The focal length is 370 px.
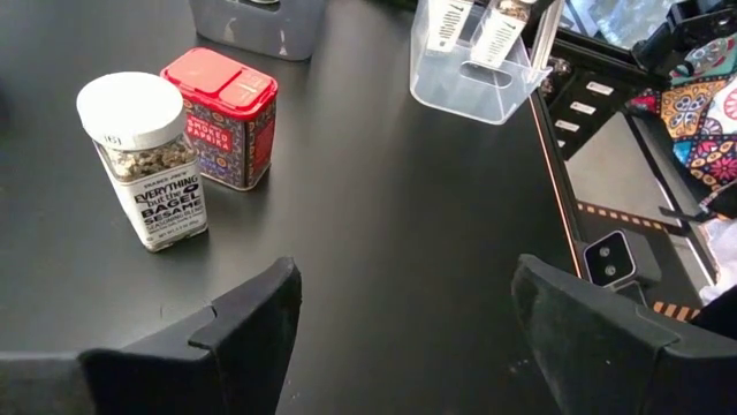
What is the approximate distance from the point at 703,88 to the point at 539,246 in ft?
7.54

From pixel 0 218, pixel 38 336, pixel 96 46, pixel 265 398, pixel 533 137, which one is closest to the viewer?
pixel 265 398

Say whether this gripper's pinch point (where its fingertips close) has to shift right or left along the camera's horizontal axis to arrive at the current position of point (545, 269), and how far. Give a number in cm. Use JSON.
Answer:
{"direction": "right", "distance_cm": 3.3}

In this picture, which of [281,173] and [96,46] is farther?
[96,46]

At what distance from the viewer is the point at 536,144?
442mm

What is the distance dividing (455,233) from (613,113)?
0.53 meters

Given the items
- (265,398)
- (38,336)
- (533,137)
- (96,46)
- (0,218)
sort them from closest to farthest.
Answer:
1. (265,398)
2. (38,336)
3. (0,218)
4. (96,46)
5. (533,137)

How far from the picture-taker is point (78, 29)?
0.35 meters

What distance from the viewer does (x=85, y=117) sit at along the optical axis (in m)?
0.17

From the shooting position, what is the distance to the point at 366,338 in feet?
0.83

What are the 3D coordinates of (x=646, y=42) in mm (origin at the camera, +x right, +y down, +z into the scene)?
(461, -285, 620)

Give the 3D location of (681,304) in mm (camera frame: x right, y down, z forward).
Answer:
(1254, 377, 1495)

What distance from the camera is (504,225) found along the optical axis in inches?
13.77

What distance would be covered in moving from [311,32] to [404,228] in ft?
0.76

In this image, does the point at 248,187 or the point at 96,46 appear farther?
the point at 96,46

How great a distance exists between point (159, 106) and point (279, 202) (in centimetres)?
12.7

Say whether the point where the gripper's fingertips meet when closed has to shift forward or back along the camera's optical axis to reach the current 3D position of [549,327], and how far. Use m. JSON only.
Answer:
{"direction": "back", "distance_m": 0.023}

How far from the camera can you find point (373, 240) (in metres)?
0.30

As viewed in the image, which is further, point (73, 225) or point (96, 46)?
point (96, 46)

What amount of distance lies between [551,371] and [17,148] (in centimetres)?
35.7

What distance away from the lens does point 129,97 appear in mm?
182

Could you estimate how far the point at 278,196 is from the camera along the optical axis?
0.30m

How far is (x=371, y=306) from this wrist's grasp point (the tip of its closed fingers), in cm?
16.5

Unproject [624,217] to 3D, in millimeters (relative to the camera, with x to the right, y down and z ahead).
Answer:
(1176, 25, 1720)

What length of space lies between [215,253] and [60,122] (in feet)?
0.55

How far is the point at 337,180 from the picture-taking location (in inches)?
12.91

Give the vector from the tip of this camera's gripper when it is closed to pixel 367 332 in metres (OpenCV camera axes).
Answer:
(-0.013, 0.063, 0.145)
